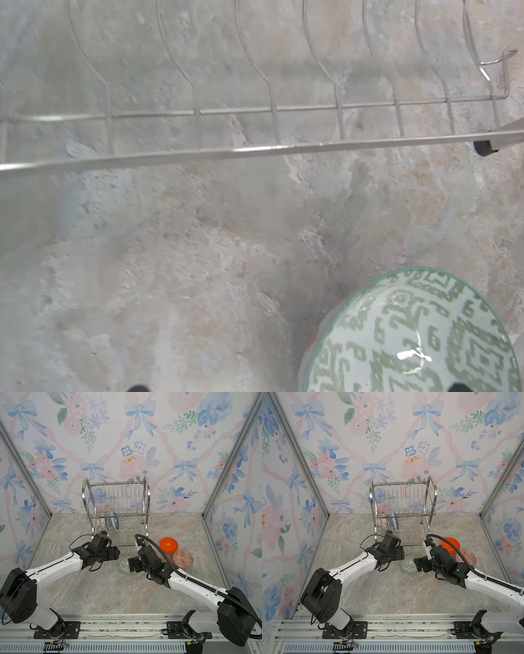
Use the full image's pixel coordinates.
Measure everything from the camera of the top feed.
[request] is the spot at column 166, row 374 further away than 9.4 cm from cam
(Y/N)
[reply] Y
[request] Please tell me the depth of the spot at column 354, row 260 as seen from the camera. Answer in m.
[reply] I'd say 0.227 m.
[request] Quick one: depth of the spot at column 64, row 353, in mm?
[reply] The spot at column 64, row 353 sits about 186 mm away.
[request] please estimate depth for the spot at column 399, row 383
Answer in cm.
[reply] Maybe 22.5 cm.
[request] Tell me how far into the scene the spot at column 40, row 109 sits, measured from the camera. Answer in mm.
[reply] Approximately 194 mm.
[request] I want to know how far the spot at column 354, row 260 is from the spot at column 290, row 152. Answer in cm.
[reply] Roughly 7.2 cm in a straight line.
